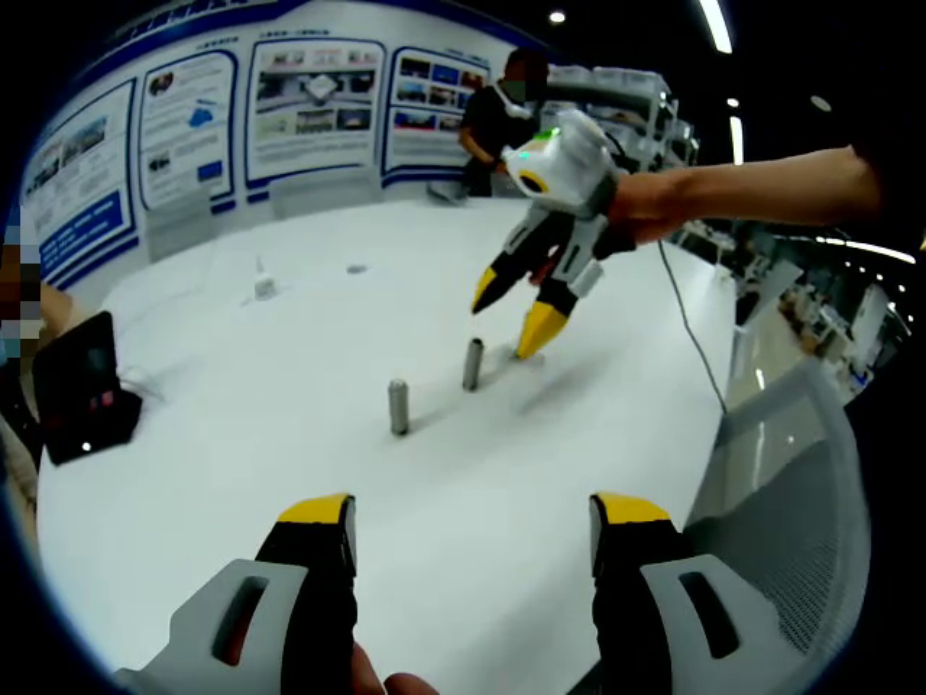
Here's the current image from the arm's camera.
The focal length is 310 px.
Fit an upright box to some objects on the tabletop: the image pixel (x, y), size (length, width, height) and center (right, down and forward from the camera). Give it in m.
silver metal cylinder: [397, 390]; [0.014, 0.008, 0.057]; [-0.052, 0.052, 0.241] m

